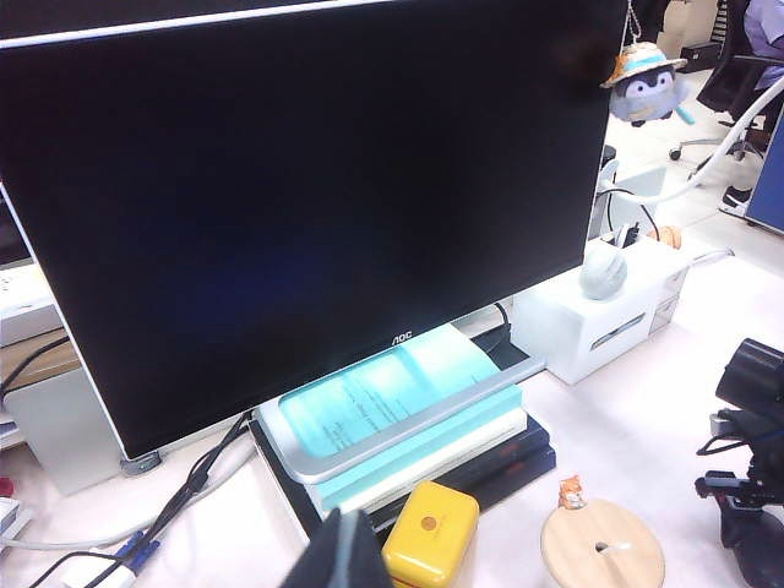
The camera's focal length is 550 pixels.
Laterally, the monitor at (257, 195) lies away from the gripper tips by 10 centimeters left.
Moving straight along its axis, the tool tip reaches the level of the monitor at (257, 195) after 33 centimeters.
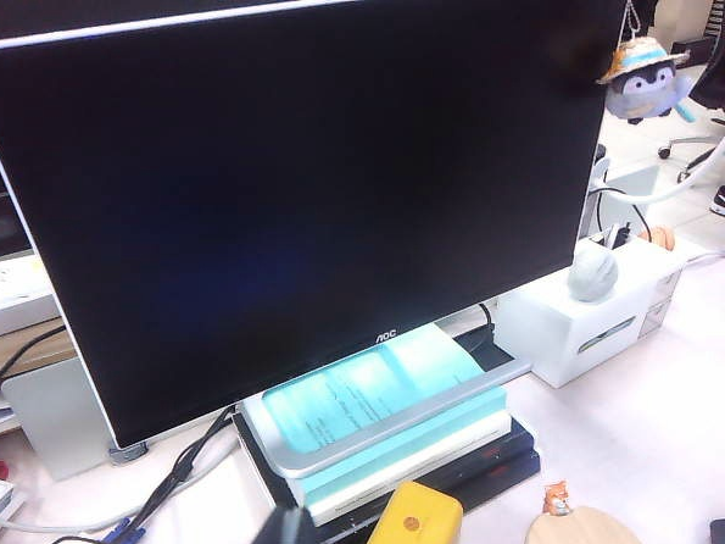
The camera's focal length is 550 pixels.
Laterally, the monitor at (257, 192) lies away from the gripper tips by 6 centimeters left.
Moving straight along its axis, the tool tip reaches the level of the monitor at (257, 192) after 33 centimeters.
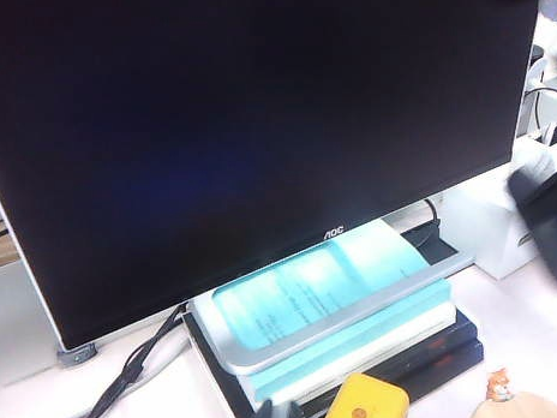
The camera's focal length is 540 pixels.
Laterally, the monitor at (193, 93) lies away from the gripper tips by 10 centimeters left.
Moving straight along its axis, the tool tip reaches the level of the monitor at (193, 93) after 33 centimeters.
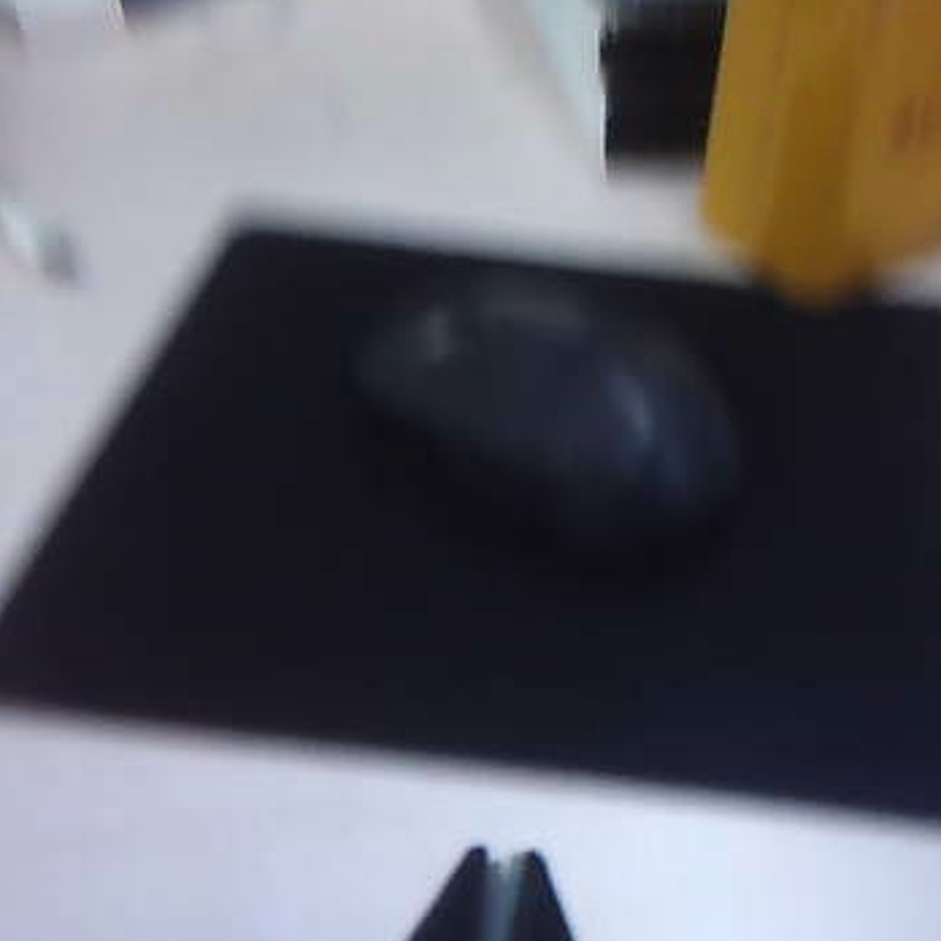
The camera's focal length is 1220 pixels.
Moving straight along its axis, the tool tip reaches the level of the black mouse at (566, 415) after 17 centimeters.
